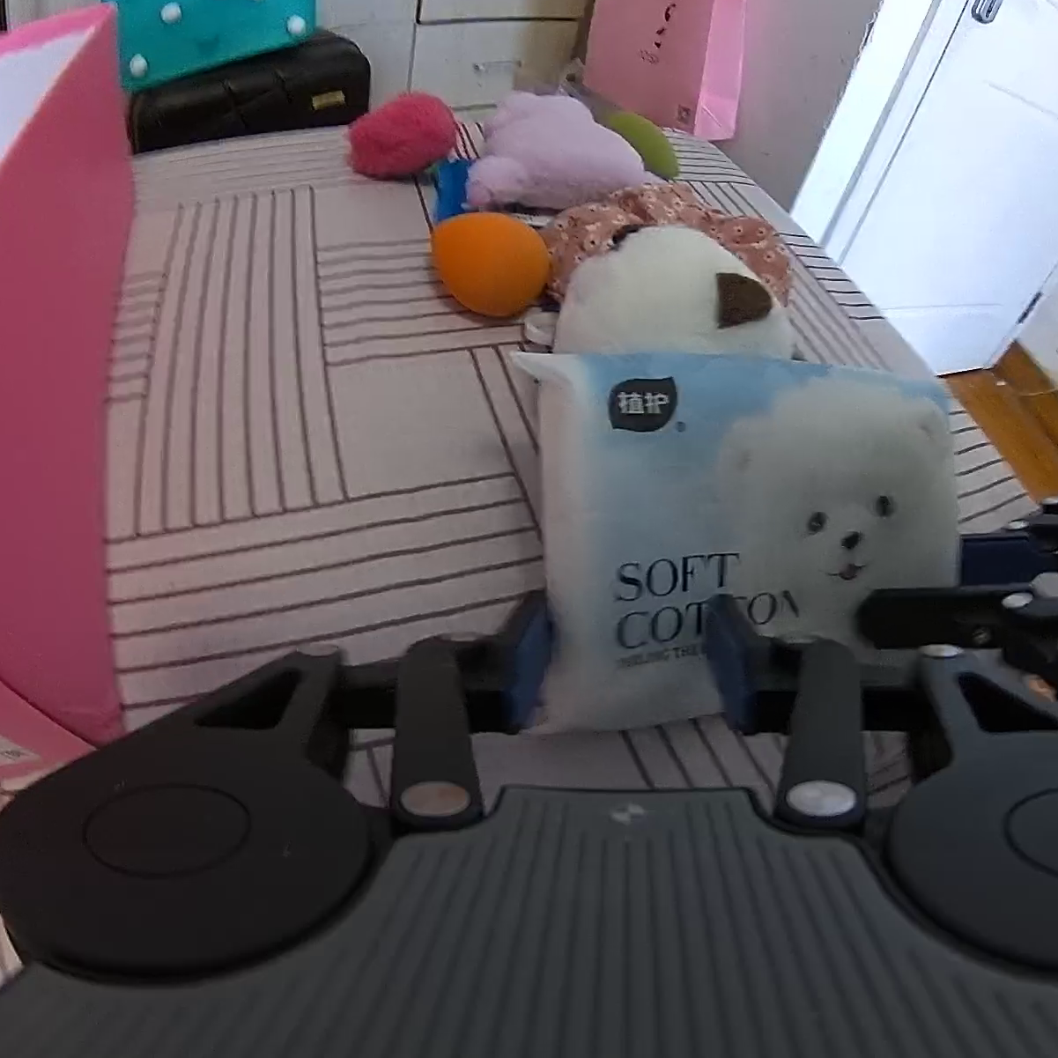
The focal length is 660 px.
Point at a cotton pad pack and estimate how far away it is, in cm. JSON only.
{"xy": [788, 487], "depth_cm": 16.9}
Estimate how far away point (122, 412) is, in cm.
18.2
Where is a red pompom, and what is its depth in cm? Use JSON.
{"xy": [407, 133], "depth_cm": 28.9}
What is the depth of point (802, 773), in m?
0.065
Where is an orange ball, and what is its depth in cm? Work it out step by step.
Location: (490, 260)
Endpoints: (434, 264), (550, 264)
Span in the image = 550 - 434 = 116 px
True span: about 4.5 cm
Depth = focal length * true span / span in the image = 660 * 4.5 / 116 = 25.6 cm
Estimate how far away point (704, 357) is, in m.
0.166
